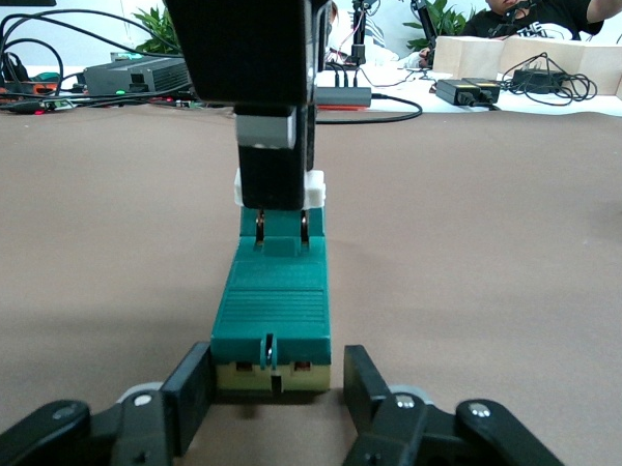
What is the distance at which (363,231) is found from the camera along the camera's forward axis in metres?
0.27

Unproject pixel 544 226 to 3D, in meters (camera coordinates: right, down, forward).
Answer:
(0.161, -0.005, 0.275)

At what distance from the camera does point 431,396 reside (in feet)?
0.49

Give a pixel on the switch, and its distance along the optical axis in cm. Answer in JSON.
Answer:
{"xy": [274, 304], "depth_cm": 15.6}

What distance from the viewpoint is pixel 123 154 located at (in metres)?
0.42

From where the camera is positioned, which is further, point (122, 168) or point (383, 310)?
point (122, 168)

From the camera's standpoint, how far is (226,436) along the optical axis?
13.7 cm

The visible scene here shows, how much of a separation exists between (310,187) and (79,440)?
112 millimetres

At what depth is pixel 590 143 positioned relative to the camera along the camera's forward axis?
45.6 centimetres

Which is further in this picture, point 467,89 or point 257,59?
point 467,89

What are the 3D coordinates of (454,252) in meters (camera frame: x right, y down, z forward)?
(0.087, 0.012, 0.244)

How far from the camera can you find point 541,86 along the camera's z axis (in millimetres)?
791

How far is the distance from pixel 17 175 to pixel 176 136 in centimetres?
17.2

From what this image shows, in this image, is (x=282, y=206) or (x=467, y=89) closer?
(x=282, y=206)

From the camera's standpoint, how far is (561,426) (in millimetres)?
140

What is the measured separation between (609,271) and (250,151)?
0.21 meters

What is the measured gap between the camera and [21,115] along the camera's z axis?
1.930 feet

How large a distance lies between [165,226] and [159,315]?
0.10 m
